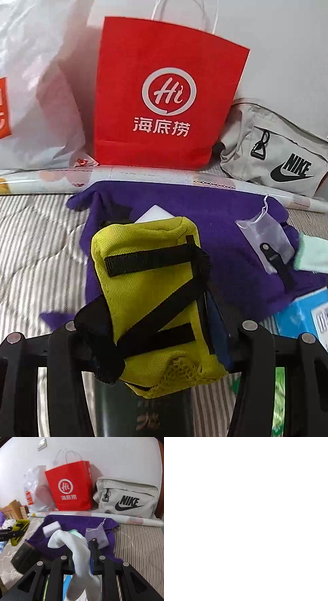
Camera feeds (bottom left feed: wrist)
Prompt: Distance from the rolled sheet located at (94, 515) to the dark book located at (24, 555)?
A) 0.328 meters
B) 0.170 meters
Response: A

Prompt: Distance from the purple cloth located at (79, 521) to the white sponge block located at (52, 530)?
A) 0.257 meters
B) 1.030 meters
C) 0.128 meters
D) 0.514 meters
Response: C

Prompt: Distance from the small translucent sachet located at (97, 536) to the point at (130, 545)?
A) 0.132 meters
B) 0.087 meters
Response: A

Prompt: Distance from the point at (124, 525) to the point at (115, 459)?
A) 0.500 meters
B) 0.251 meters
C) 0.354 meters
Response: C

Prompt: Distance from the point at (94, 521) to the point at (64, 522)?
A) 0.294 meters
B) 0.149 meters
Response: B

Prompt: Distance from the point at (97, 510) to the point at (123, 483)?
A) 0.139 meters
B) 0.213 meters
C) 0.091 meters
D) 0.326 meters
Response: B

